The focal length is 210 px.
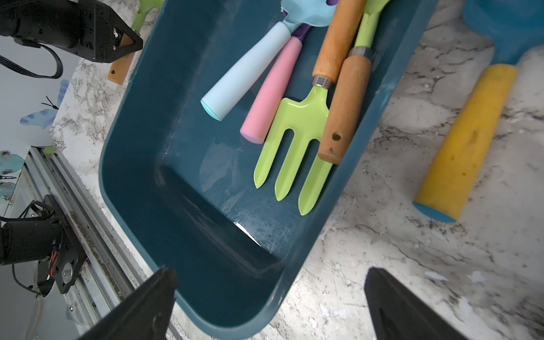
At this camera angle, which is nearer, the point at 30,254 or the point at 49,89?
the point at 30,254

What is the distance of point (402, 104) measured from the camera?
174 millimetres

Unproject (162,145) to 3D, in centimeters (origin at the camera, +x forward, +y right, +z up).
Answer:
(27.3, -14.8, 3.1)

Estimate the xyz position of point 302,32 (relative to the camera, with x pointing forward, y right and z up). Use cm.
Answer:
(19.8, 2.9, 12.3)

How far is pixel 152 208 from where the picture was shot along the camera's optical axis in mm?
226

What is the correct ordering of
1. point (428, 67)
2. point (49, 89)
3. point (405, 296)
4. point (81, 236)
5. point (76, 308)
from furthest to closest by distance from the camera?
point (49, 89) > point (81, 236) > point (76, 308) > point (428, 67) > point (405, 296)

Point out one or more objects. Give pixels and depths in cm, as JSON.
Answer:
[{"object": "storage box", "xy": [133, 141], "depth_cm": 24.5}]

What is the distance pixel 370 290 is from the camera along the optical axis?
0.093 metres

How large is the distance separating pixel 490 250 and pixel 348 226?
3.42 inches

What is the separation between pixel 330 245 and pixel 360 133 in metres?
0.103

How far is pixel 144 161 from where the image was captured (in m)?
0.262

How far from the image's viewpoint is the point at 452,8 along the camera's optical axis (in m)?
0.168

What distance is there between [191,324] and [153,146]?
0.202 meters

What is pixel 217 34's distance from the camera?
0.820ft

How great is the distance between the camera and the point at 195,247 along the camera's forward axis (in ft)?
0.665

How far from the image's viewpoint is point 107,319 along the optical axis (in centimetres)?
6.4

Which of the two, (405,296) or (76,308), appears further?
(76,308)

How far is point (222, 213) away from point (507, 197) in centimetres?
22.8
